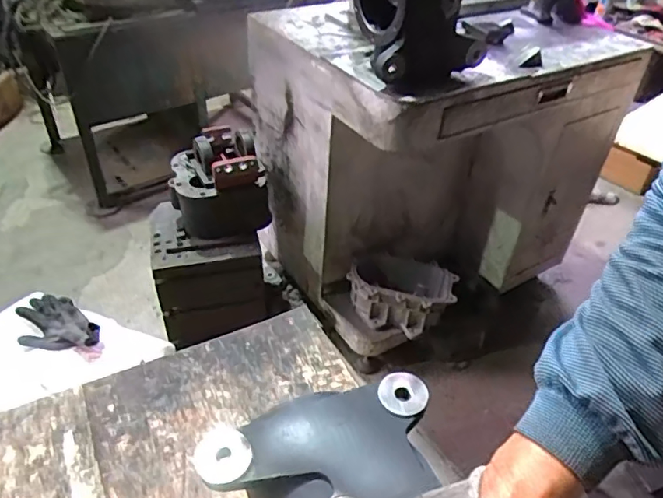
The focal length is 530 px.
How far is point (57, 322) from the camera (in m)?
1.056
